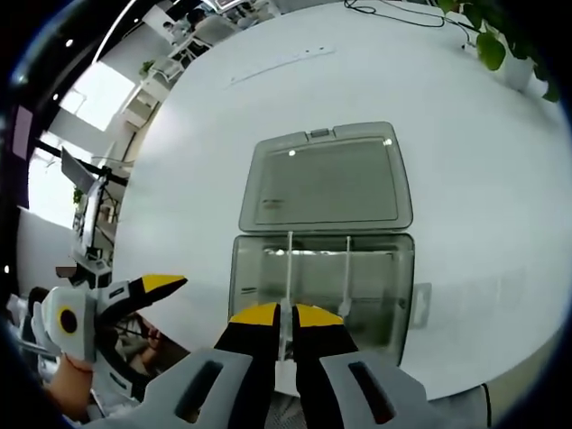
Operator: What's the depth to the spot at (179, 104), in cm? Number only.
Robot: 50.7
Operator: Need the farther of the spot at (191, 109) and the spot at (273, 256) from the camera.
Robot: spot at (191, 109)
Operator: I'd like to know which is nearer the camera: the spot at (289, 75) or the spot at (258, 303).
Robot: spot at (258, 303)
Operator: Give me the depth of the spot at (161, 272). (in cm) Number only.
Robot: 29.5
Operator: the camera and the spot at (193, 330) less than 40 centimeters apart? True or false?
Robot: true
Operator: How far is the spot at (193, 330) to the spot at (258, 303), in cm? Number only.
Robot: 13.9
